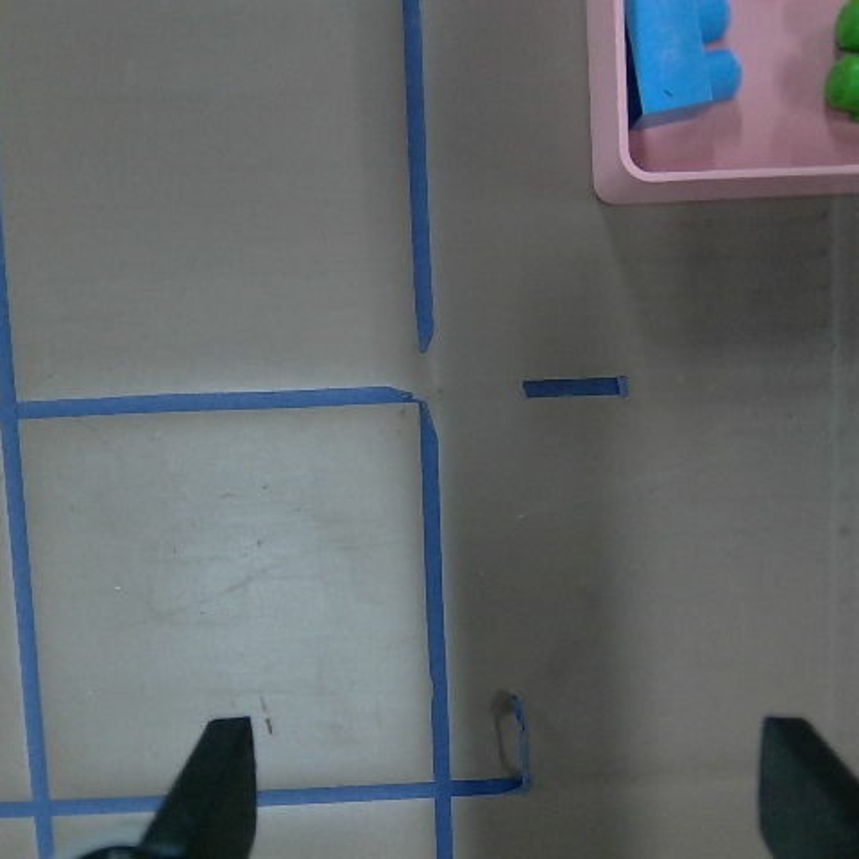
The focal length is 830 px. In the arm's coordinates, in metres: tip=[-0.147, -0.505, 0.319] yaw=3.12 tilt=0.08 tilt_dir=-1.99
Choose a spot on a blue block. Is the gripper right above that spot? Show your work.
Blue block: pixel (677, 76)
Where the gripper would land: (458, 508)
Error right in the picture: about 0.117 m
Error up in the picture: about 0.230 m
Picture right, in the arm's axes = (cos(yaw), sin(yaw)) = (cos(3.12), sin(3.12)) = (-1.000, 0.022)
Picture up, in the arm's axes = (-sin(yaw), cos(yaw)) = (-0.022, -1.000)
Move = error right * picture right + error up * picture up = 0.117 * (-1.000, 0.022) + 0.230 * (-0.022, -1.000) = (-0.122, -0.227) m
Target = tip + move = (-0.147, -0.505) + (-0.122, -0.227) = (-0.269, -0.732) m
Length of the move = sqrt((-0.122)^2 + (-0.227)^2) = 0.258 m
Lined up (within 0.02 m)? 0.258 >= 0.02, so no
